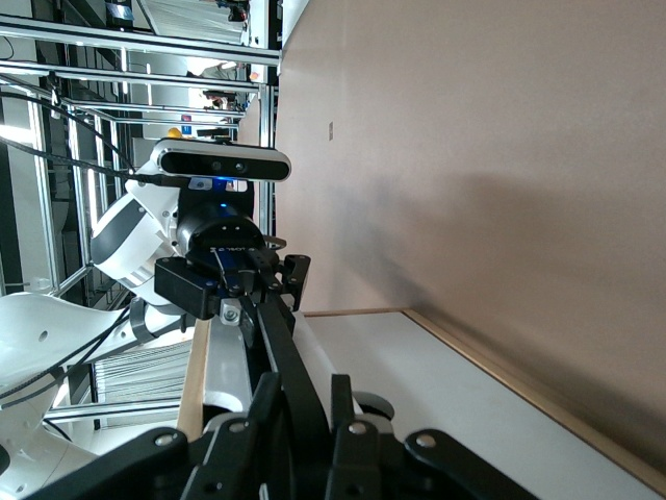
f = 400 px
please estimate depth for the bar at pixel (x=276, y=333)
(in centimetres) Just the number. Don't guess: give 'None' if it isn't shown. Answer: 19.3
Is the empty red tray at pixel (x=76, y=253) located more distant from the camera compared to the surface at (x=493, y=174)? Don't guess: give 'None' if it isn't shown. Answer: None
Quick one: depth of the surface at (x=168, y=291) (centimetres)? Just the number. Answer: 28.2
